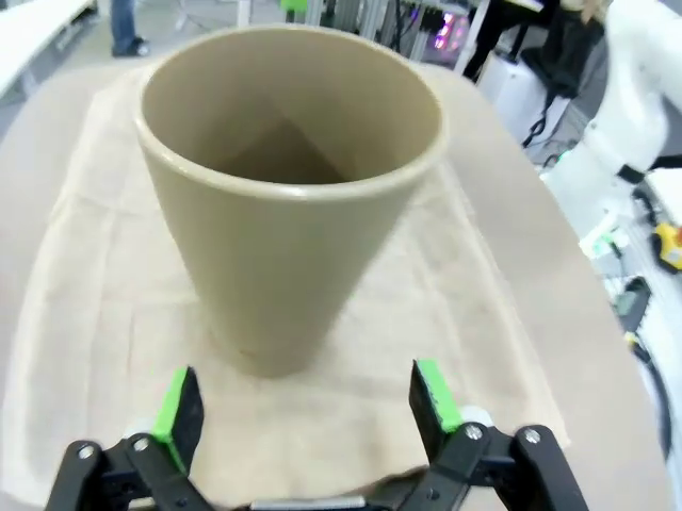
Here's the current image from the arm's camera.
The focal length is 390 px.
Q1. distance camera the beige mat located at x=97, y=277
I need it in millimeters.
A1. Around 226mm.

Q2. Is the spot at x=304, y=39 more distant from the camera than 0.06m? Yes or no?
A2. Yes.

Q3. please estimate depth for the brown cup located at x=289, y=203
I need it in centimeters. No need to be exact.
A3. Approximately 8cm.

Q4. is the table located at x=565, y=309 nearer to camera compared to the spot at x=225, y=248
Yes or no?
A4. No.

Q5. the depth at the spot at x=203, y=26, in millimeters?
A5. 2377mm or so.

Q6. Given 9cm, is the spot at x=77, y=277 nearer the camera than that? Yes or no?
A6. No.

